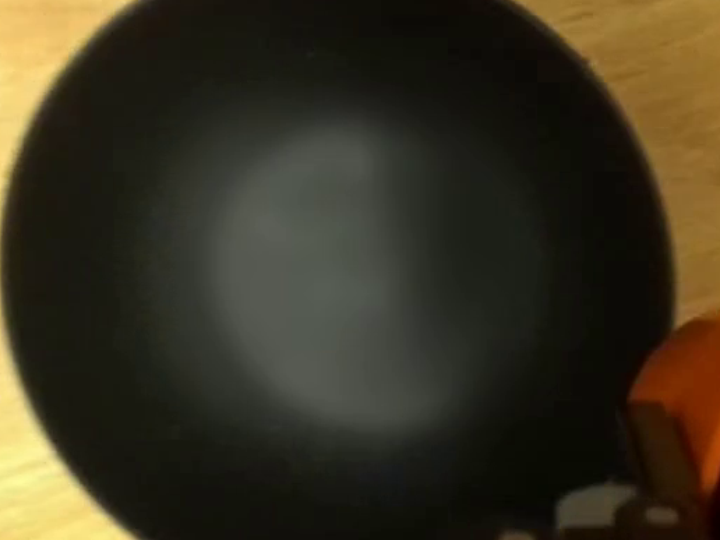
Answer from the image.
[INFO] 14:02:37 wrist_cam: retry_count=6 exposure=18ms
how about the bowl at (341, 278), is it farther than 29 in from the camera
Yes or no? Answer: No
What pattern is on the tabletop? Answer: Wood grain
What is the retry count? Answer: 6
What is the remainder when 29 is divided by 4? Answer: 1
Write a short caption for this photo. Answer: A dark round bowl seen from above on a light wooden surface, with an orange gripper part at the lower right.
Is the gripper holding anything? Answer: It isn't clear, but the gripper part at the lower right is right beside the dark bowl's rim and may be touching it.
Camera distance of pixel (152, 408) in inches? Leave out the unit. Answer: 12.0
